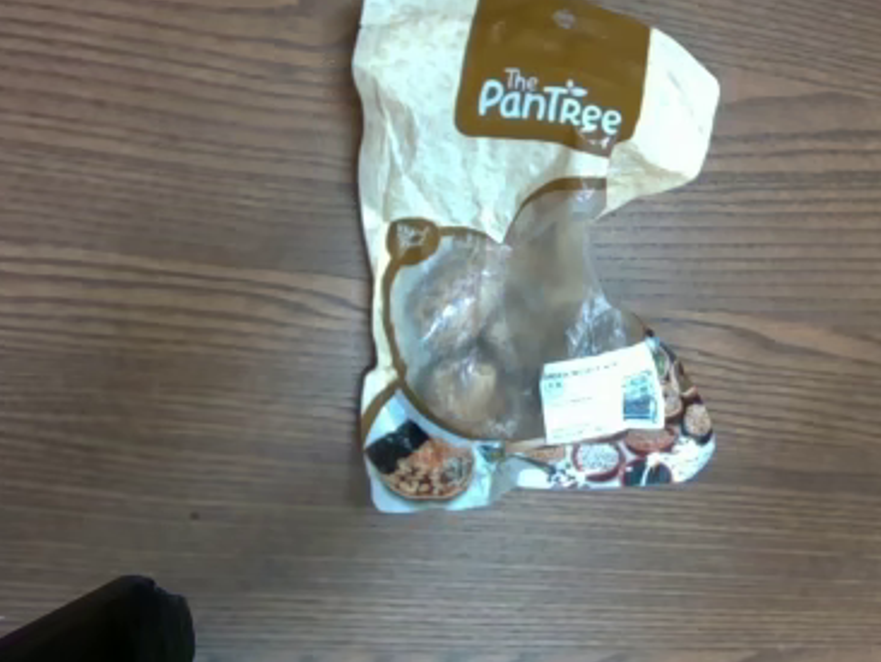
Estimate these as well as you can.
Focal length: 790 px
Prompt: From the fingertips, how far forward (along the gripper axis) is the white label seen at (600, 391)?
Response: about 19.7 centimeters

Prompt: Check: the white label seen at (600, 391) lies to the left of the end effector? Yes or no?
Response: no

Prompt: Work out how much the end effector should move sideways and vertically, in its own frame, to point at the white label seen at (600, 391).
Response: right by 2.1 centimeters, down by 7.8 centimeters

